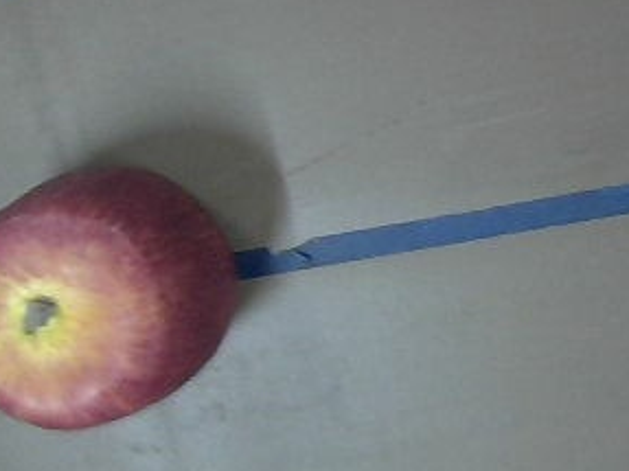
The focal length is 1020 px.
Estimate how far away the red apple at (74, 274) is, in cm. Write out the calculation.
Physical size ≈ 7.0 cm
Edges: (22, 196), (158, 400)
Size in pixels = sqrt((158 - 22)^2 + (400 - 196)^2) = 245 px
Depth = focal length * physical size / size in pixels = 1020 * 7.0 / 245 = 29.1 cm
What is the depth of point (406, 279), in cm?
33.7
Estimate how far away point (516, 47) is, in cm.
31.7
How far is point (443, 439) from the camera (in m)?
0.351
